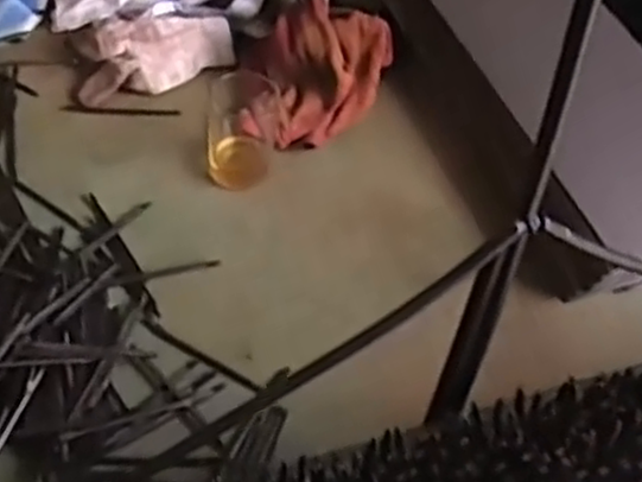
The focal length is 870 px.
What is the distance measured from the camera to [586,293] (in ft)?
2.214

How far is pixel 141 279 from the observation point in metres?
0.654

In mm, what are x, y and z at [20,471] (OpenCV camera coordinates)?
(-193, 149, 541)

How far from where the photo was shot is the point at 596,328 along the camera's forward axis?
68.8 centimetres

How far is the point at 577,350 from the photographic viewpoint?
2.266 ft

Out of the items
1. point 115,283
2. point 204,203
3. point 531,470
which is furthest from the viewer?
point 204,203

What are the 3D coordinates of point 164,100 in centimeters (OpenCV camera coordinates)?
(-14.5, -13.1, 79.9)

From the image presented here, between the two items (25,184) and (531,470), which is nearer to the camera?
(531,470)

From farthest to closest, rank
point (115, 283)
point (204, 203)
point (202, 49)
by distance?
point (202, 49) > point (204, 203) > point (115, 283)

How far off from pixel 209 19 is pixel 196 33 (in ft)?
0.072

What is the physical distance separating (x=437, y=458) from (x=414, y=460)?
11mm

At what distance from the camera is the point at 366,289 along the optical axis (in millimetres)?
664

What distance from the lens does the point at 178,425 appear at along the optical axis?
1.886 feet

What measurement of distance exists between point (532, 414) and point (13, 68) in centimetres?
57.6

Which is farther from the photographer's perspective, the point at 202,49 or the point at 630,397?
the point at 202,49

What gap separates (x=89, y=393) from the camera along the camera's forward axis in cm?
57.9

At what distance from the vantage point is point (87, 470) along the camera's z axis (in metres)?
0.552

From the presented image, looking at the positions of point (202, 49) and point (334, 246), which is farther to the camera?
point (202, 49)

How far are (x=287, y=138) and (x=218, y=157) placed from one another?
0.063m

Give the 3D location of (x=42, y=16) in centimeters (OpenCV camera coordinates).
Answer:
(-27.6, -22.3, 84.3)

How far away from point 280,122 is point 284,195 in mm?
64

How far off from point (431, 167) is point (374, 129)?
0.233 feet

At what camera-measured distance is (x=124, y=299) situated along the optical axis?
2.100 feet
